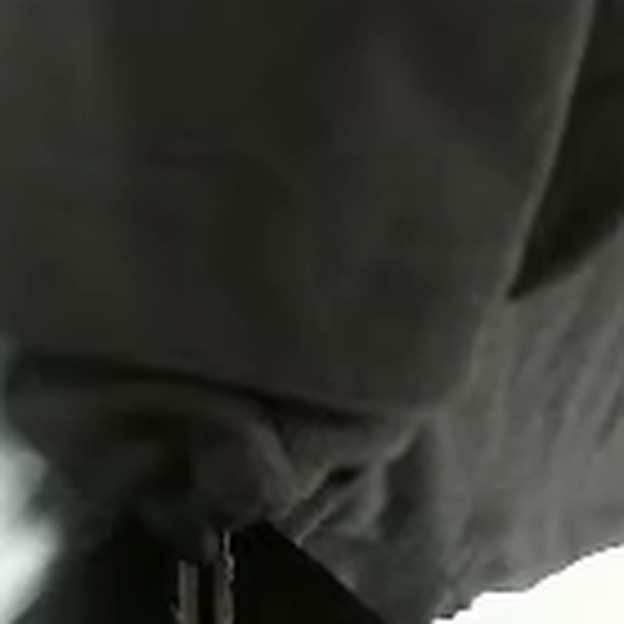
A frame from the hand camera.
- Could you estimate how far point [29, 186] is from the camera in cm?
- 14.0 cm
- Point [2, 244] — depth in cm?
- 14.0 cm
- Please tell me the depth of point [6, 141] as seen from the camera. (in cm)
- 13.5 cm
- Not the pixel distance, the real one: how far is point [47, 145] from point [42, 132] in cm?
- 0.2 cm
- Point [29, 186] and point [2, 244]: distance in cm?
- 0.8 cm
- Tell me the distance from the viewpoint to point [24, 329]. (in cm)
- 14.4 cm
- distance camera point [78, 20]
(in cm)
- 13.7 cm
